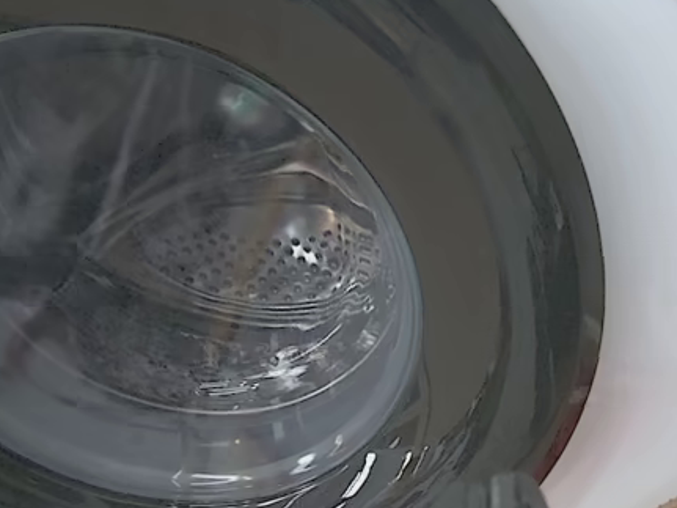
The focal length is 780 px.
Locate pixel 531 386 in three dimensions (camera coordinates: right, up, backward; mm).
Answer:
(117, -78, -460)

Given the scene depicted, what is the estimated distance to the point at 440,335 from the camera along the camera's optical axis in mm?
466

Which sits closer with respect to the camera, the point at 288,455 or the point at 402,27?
the point at 402,27

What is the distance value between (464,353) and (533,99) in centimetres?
15.8

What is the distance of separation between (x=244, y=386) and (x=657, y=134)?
1.053 ft

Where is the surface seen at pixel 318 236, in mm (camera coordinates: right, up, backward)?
(-12, 9, -500)

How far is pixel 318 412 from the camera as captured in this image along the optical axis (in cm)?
54.8

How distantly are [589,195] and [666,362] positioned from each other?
15.0 cm

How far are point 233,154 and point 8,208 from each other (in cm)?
13.7

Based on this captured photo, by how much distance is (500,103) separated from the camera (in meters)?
0.384

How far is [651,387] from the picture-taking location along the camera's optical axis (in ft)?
1.580

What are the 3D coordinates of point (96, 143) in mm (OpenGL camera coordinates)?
(-132, 57, -484)

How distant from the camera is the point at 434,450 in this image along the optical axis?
1.643 feet

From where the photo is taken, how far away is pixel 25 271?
52.9 centimetres

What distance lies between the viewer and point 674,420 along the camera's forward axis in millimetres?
491

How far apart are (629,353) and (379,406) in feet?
0.557

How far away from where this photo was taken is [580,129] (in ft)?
1.377

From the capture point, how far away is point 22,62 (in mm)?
445

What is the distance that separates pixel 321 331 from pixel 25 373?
0.196 m
